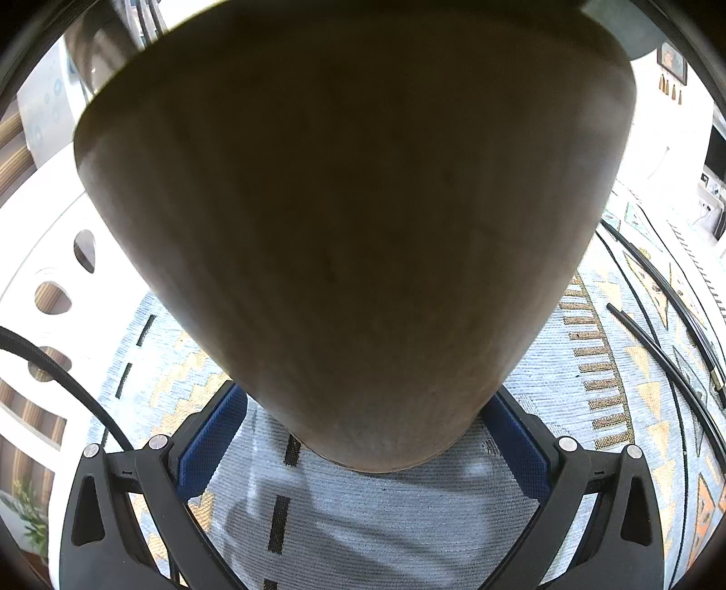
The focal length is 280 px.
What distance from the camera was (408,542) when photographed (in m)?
0.077

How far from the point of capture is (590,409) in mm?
98

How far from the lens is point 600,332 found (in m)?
0.123

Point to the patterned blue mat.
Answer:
(585, 363)

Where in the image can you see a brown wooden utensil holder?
(354, 236)
